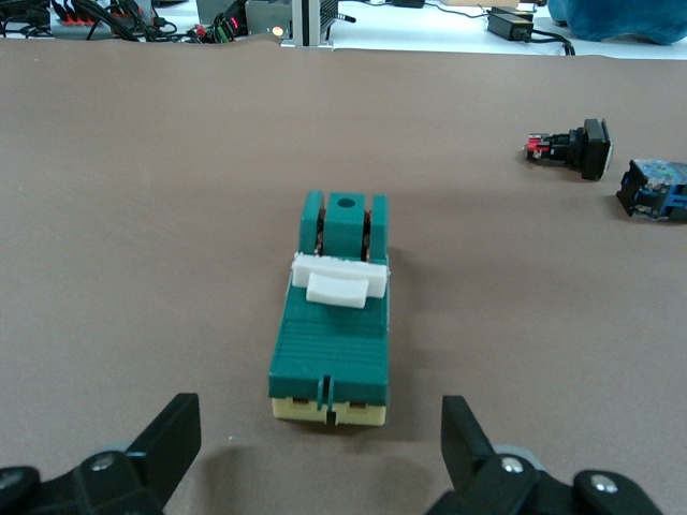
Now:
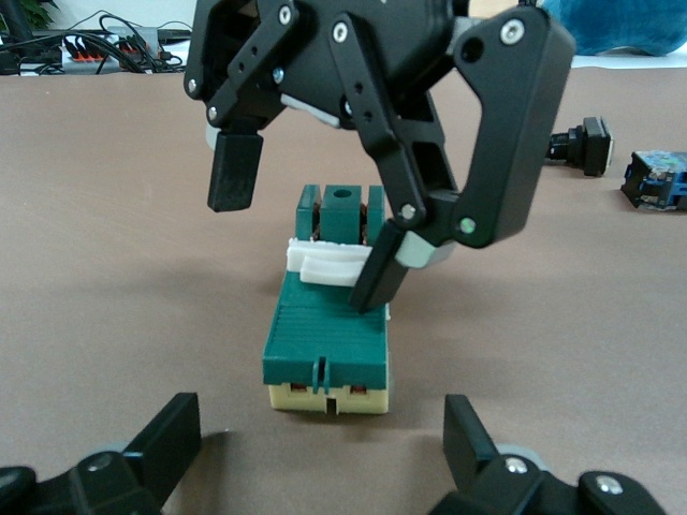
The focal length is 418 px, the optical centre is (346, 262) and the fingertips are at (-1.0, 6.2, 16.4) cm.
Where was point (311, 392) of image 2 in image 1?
[314, 406]
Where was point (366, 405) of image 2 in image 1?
[364, 417]
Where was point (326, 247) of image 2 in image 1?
[331, 263]
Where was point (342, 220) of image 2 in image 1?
[346, 232]
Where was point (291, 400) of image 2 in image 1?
[293, 411]
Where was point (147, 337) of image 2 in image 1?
[150, 339]
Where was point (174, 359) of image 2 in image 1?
[177, 363]
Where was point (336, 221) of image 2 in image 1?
[340, 233]
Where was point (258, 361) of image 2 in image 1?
[260, 369]
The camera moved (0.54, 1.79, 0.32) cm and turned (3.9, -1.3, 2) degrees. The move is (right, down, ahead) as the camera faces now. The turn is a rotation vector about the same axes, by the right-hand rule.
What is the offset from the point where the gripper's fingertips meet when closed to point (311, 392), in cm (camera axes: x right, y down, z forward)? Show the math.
Same point in image 1: (314, 406)
Lens distortion: small
With the camera's turn undone = (314, 406) rotated by (-3.9, 1.3, -2) degrees = (328, 439)
Parallax in y = 439 − 392 = 47 px
Pixels from centre = 439 − 262 = 177 px
Depth = (focal length × move down − pixels from centre × move ahead) / parallax = (418 × 1.79 − 177 × 0.32) / 47 = (748.22 − 56.64) / 47 = 691.58 / 47 = 14.7 cm
Right of the camera = (x − centre x) × depth / focal length = (311 − 346) × 14.7 / 418 = -1.2 cm
Down from the camera = (y − centre y) × depth / focal length = (392 − 262) × 14.7 / 418 = 4.6 cm
From the fingertips = (right, down, depth) − fingertips = (-1.2, 4.6, 14.7) − (-1.0, 6.2, 16.4) = (-0.2, -1.6, -1.7) cm
Between the fingers? maybe
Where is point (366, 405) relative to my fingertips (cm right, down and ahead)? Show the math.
Same point in image 1: (364, 417)
Lens distortion: small
With the camera's turn undone = (364, 417) rotated by (-3.9, 1.3, -2) degrees = (380, 450)
Parallax in y = 450 − 405 = 45 px
Pixels from centre = 450 − 262 = 188 px
Depth = (focal length × move down − pixels from centre × move ahead) / parallax = (418 × 1.79 − 188 × 0.32) / 45 = (748.22 − 60.16) / 45 = 688.06 / 45 = 15.3 cm
Right of the camera = (x − centre x) × depth / focal length = (366 − 346) × 15.3 / 418 = 0.7 cm
Down from the camera = (y − centre y) × depth / focal length = (405 − 262) × 15.3 / 418 = 5.2 cm
From the fingertips = (right, down, depth) − fingertips = (0.7, 5.2, 15.3) − (-1.0, 6.2, 16.4) = (1.7, -1.0, -1.1) cm
Between the fingers? maybe
